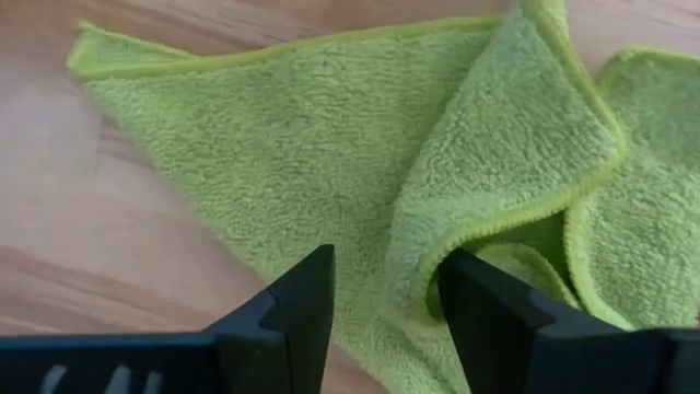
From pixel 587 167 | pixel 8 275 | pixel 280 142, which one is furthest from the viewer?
pixel 8 275

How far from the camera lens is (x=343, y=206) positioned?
13.4 cm

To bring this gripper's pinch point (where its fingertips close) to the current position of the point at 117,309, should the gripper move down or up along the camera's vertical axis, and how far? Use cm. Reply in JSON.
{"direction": "down", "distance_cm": 3.0}

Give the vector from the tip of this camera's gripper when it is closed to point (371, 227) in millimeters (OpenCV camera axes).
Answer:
(-4, -8, 25)

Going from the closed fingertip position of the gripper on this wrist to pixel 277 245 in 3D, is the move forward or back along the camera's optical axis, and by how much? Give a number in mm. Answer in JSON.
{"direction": "forward", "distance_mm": 29}

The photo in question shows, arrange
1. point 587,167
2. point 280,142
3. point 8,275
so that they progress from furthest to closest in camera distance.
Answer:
point 8,275
point 280,142
point 587,167

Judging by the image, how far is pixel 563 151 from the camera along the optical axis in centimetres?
10.9

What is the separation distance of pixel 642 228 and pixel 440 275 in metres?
0.078

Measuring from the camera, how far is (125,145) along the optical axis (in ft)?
0.473

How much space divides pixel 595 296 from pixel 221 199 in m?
0.140

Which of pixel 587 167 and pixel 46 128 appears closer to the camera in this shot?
pixel 587 167

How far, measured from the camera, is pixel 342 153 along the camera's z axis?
13.0cm

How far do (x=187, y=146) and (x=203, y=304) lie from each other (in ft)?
0.220

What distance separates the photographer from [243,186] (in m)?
0.136

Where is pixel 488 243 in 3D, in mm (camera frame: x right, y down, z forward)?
(45, 15, 120)

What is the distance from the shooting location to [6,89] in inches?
5.71

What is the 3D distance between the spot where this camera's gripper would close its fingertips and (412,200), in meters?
0.021

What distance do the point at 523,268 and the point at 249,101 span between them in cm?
11.4

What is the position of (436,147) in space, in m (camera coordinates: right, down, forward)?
(0.027, -0.017, 0.116)

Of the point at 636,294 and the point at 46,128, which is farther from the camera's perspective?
the point at 46,128

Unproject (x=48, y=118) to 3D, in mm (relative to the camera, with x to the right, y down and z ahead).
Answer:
(-127, -33, 145)

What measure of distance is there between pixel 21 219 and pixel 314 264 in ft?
0.487

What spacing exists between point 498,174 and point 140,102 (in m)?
0.132

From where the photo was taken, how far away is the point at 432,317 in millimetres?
114

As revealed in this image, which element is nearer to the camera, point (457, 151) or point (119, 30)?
point (457, 151)

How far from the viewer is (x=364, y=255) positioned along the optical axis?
0.446ft

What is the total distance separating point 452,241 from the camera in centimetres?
10.3
